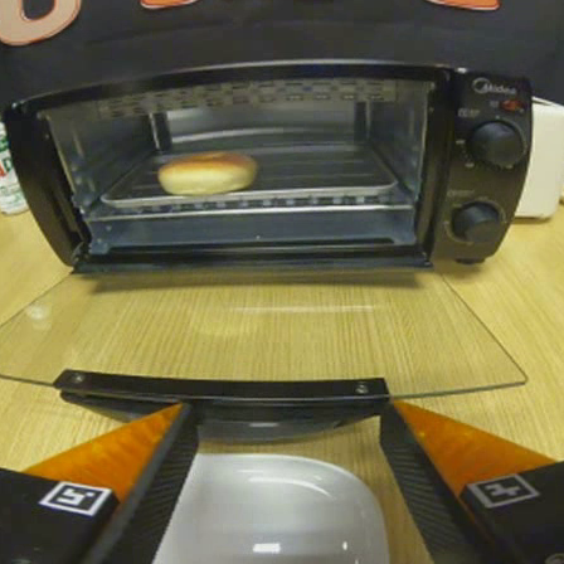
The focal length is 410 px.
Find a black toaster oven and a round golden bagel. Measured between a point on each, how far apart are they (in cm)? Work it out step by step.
Black toaster oven: at (388, 142), depth: about 33.5 cm
Round golden bagel: at (219, 171), depth: about 30.9 cm
Offset across the image: about 14.5 cm
Depth offset = 33.5 - 30.9 = 2.6 cm
Distance = sqrt(offset across the image^2 + depth offset^2) = sqrt(14.5^2 + 2.6^2) = 14.7 cm
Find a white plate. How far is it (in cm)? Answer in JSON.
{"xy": [276, 555], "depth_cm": 12.9}
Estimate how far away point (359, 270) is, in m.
0.285
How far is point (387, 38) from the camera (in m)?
0.659
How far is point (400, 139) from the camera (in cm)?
29.3
